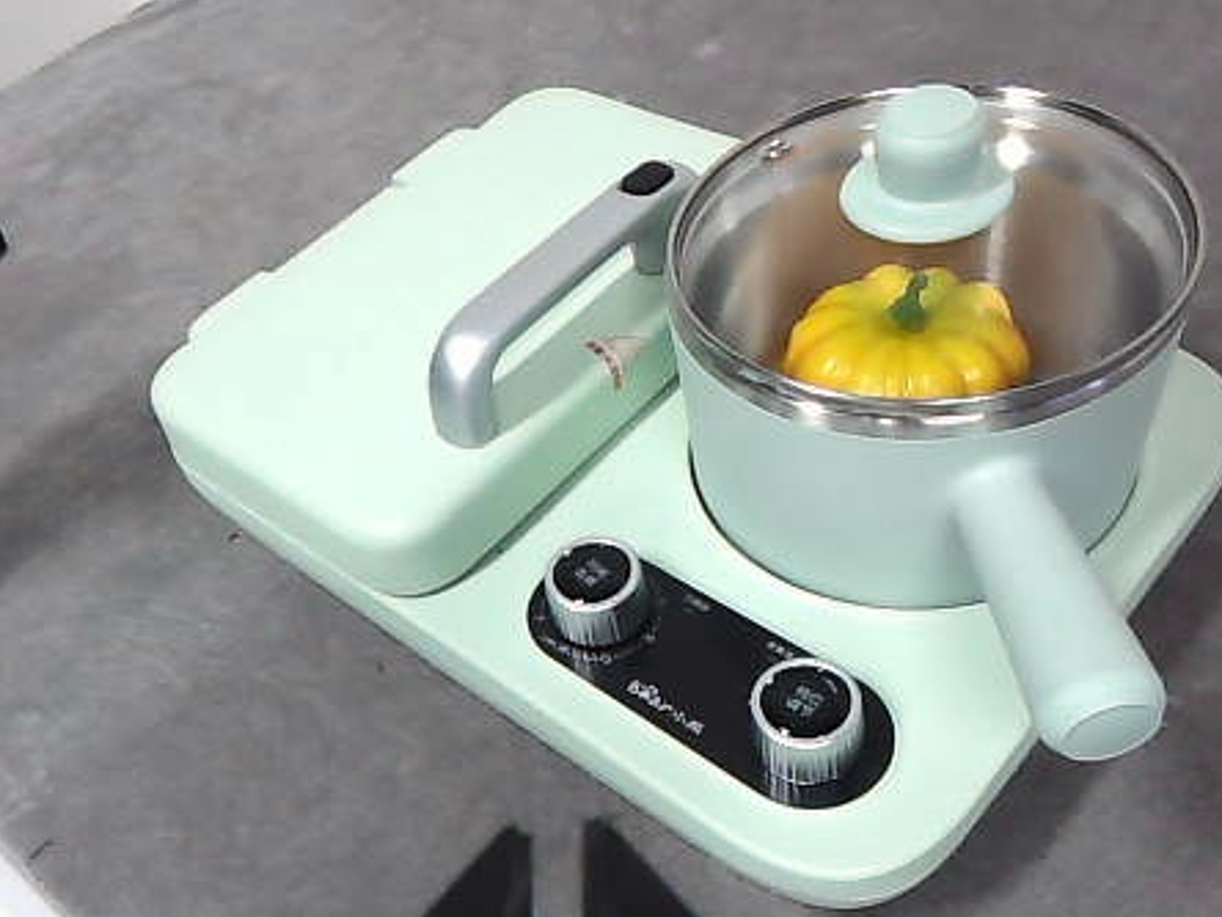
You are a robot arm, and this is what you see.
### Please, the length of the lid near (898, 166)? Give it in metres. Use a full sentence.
Lengthwise, the lid near (898, 166) comes in at around 0.151 m.

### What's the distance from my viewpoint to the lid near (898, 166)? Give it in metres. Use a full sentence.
The lid near (898, 166) appears at a camera distance of 0.349 m.

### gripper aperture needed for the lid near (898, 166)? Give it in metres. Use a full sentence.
Measured across, the lid near (898, 166) comes to 0.100 m.

